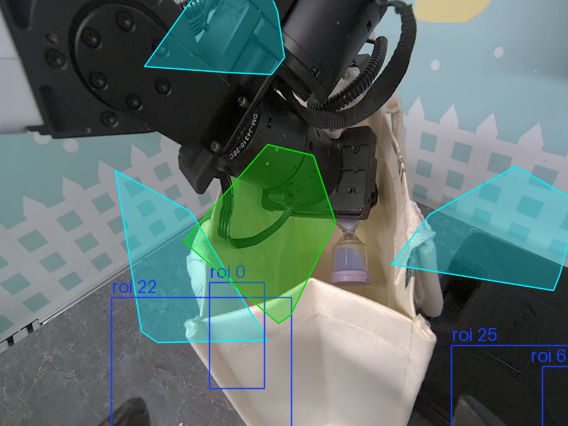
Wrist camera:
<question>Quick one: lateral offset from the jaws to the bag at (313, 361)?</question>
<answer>right: 0.6 cm</answer>
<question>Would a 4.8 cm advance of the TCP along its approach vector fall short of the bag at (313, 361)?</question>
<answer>yep</answer>
